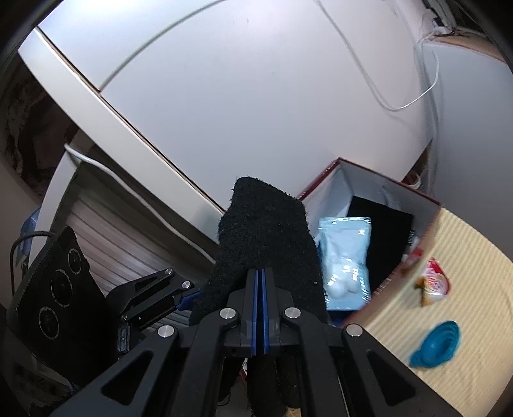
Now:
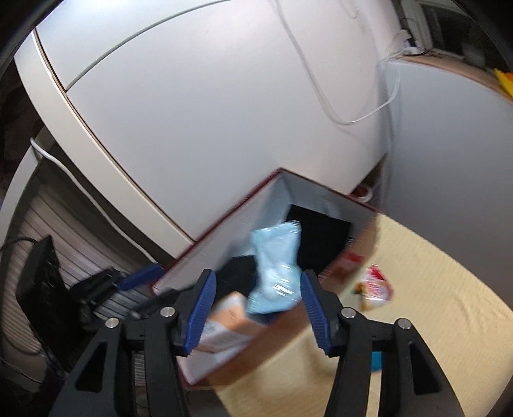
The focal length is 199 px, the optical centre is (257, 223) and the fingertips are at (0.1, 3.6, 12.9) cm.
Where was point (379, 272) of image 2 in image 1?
[438, 265]
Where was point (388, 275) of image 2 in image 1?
[445, 269]
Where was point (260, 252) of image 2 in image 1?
[327, 244]
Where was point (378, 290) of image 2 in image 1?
[437, 284]
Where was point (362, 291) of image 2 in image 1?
[424, 285]
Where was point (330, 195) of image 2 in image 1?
[390, 185]
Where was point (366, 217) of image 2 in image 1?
[429, 210]
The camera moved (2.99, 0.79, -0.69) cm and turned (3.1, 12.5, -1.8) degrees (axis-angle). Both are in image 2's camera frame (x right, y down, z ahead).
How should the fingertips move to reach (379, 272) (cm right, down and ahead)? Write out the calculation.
Match in image 1: (438, 265)
Lens distortion: too large to triangulate
Depth by eye ≈ 24.3 cm
Right of the camera ≈ 17.7 cm
Down from the camera ≈ 7.2 cm
Offset = (right, down, depth) - fingertips = (17.7, 7.2, 24.3) - (0.1, 3.6, 12.9) = (17.6, 3.6, 11.4) cm
Would closing now pinch that exact spot? no
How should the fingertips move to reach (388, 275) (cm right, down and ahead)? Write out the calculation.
Match in image 1: (445, 269)
Lens distortion: too large to triangulate
Depth by eye ≈ 23.9 cm
Right of the camera ≈ 19.3 cm
Down from the camera ≈ 7.7 cm
Offset = (right, down, depth) - fingertips = (19.3, 7.7, 23.9) - (0.1, 3.6, 12.9) = (19.2, 4.1, 11.0) cm
Would closing now pinch that exact spot? no
